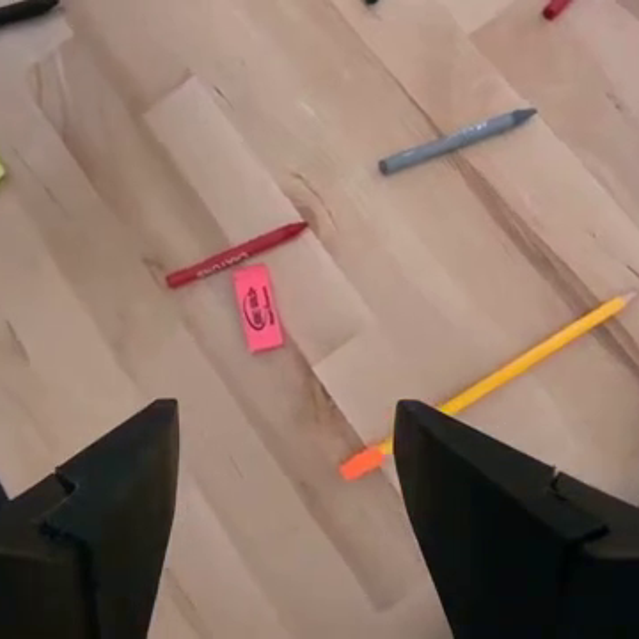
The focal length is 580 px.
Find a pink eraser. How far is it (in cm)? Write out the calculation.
Location: (252, 277)
Opposite edges: (248, 266), (266, 348)
Apparent size = sqrt((266 - 248)**2 + (348 - 266)**2) = 84 px
Physical size ~ 4.8 cm
Distance from the camera = focal length * physical size / apparent size = 580 * 4.8 / 84 = 33.1 cm
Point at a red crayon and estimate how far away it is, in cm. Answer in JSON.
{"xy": [284, 233], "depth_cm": 33.2}
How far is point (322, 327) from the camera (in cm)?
32.5
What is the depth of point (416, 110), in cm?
33.0
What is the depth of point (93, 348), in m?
0.349
